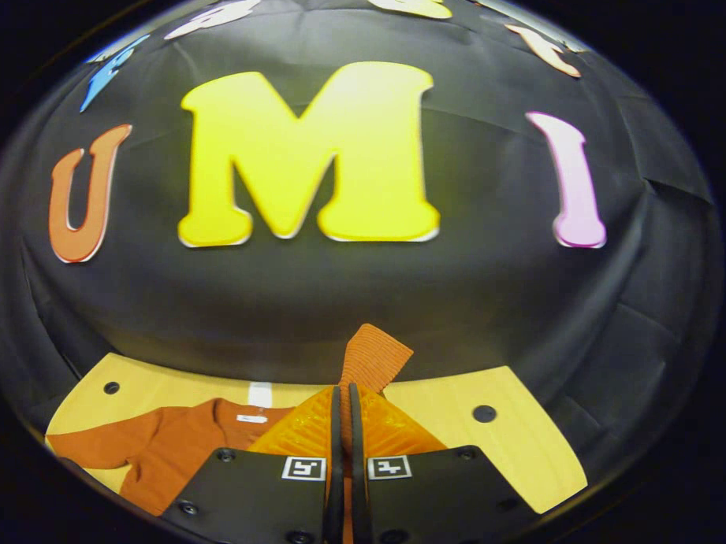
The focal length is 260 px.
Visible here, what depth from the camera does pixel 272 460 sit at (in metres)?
0.05

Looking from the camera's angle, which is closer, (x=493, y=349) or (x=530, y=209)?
(x=530, y=209)

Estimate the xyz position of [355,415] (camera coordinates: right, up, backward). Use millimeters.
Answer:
(-2, -72, -95)

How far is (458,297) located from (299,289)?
0.23 metres

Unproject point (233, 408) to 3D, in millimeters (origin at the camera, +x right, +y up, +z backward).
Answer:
(-248, -301, -375)

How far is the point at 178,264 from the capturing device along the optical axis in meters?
0.29

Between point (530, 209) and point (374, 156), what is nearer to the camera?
point (374, 156)

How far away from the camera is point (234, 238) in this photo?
0.957 ft

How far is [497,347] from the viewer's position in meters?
0.45

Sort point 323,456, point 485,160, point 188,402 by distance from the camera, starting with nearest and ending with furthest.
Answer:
1. point 323,456
2. point 485,160
3. point 188,402

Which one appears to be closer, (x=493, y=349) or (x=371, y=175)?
(x=371, y=175)

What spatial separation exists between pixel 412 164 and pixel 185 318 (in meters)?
0.43

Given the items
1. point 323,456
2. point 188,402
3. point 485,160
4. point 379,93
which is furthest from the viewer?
point 188,402

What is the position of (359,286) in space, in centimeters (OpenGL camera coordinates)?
(-0.4, -2.2, -33.3)

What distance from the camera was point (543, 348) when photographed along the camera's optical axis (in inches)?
18.50

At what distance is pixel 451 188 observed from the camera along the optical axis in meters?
0.30

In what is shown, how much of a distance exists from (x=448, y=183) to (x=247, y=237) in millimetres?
271

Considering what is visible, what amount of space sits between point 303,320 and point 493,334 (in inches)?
13.71

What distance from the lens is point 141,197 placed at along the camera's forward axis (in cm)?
25.3

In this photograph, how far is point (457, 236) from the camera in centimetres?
32.1

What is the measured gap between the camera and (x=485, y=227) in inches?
12.65

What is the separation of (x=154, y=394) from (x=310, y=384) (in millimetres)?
377

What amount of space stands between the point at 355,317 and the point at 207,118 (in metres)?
0.39
